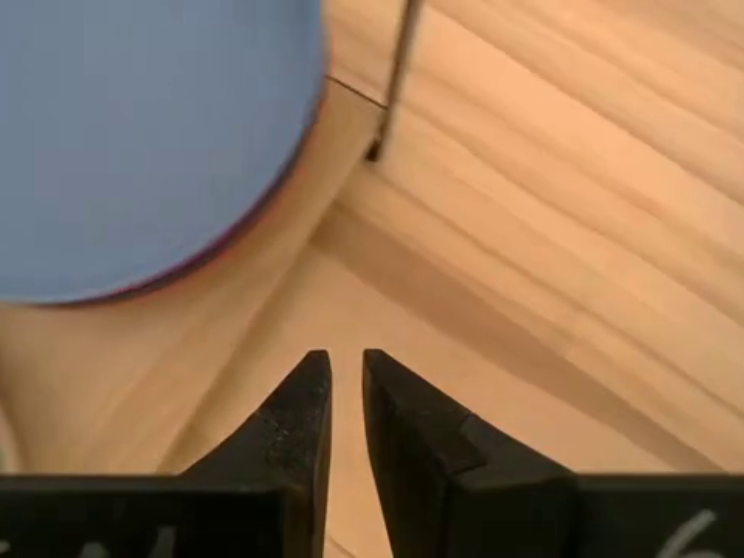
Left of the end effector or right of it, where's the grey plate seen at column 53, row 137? Easy: left.
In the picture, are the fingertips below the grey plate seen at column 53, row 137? Yes.
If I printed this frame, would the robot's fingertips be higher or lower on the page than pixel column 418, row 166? In the frame, the robot's fingertips appear lower than pixel column 418, row 166.
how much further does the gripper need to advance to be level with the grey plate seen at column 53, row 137 Approx. 117 mm.
